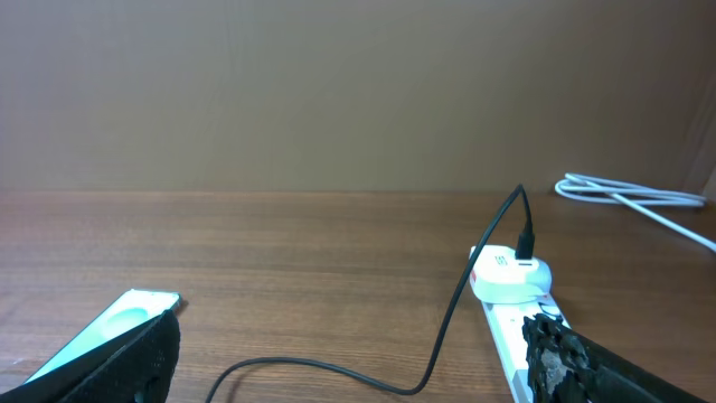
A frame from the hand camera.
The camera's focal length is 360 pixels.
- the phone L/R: Left
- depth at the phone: 37.3cm
